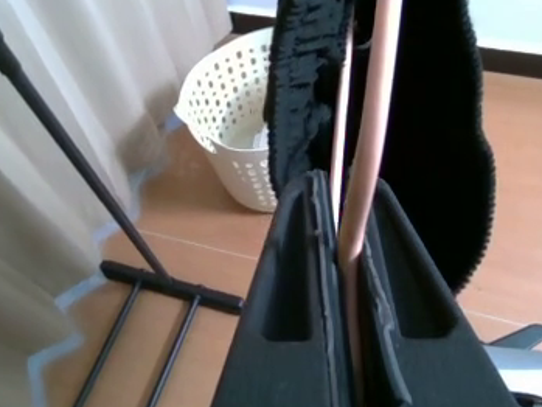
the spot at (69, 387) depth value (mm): 1180
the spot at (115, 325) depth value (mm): 1240
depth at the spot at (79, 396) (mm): 1150
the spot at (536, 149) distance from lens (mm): 1326
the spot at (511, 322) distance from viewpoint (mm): 1088
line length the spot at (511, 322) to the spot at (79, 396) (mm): 986
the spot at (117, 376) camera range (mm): 1173
